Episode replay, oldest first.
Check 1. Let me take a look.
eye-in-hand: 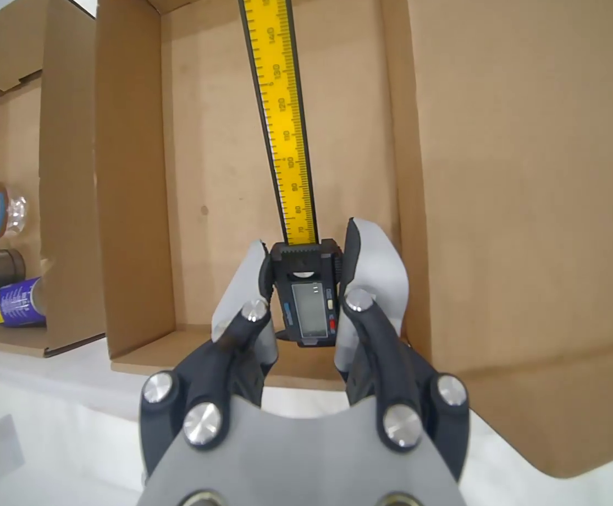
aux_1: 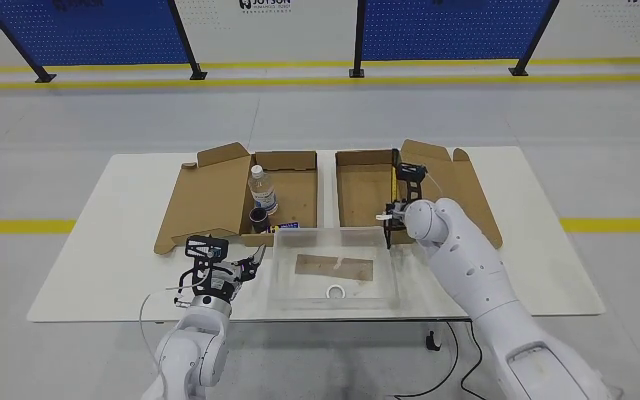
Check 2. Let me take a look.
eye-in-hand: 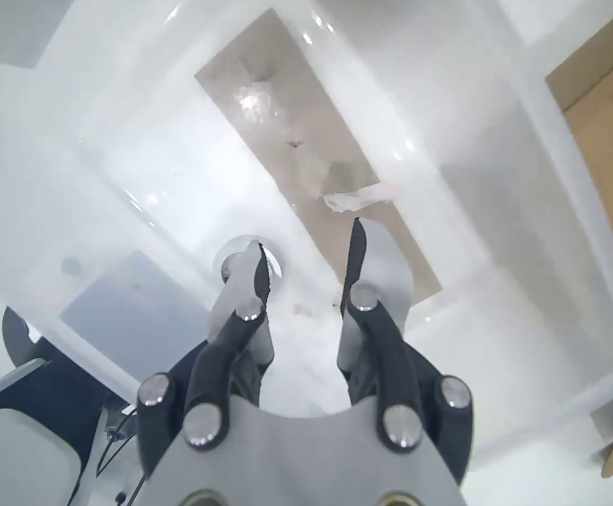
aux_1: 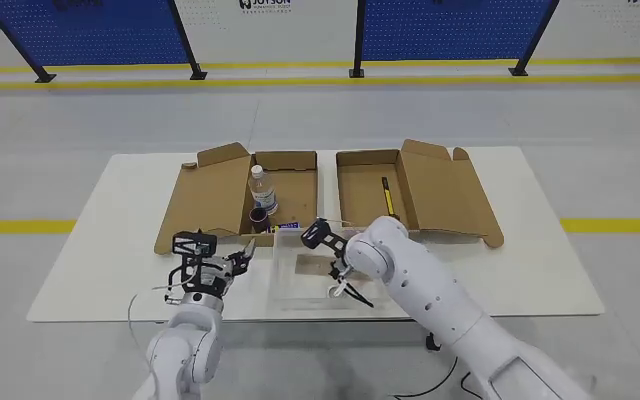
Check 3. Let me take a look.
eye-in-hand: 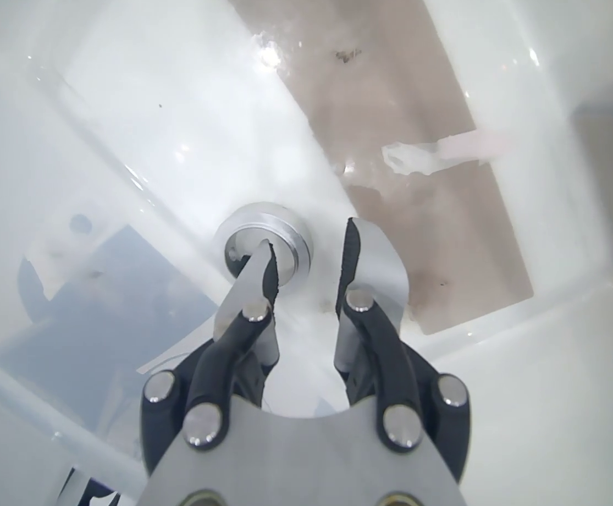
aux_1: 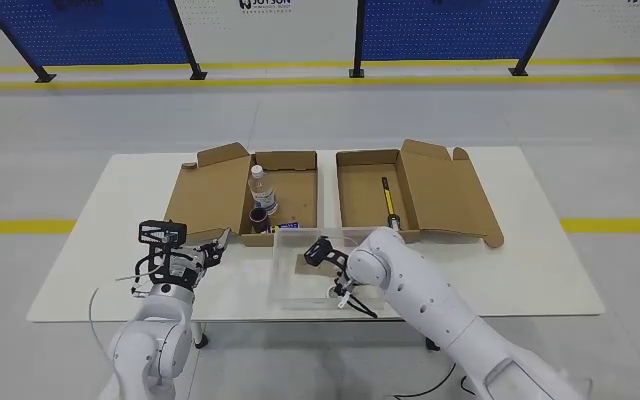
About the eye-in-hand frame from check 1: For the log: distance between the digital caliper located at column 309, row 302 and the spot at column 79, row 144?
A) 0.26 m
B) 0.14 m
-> A)
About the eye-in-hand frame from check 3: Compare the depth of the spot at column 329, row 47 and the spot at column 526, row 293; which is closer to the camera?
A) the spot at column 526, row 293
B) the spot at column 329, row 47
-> B)
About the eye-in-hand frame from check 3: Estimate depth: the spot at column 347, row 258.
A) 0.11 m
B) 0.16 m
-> A)
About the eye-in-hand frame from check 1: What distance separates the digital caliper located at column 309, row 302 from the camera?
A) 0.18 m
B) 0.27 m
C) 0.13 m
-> C)
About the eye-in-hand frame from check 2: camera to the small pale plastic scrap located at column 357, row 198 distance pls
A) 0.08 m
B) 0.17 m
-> B)
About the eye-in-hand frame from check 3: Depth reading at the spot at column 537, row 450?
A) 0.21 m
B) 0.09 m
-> A)
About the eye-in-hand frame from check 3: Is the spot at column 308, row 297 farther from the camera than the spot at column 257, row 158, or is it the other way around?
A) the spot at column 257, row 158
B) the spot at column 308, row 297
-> B)
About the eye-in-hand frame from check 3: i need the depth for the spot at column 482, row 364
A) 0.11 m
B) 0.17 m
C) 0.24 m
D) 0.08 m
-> B)
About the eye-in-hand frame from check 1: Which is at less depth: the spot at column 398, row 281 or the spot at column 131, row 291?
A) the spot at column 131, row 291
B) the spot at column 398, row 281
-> B)
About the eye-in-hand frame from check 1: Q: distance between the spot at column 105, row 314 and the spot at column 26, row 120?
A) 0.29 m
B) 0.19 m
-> A)
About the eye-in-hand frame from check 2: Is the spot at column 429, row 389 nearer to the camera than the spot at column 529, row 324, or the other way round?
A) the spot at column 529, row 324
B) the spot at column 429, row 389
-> B)
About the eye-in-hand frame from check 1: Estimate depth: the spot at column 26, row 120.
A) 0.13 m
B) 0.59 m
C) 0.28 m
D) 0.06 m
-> C)
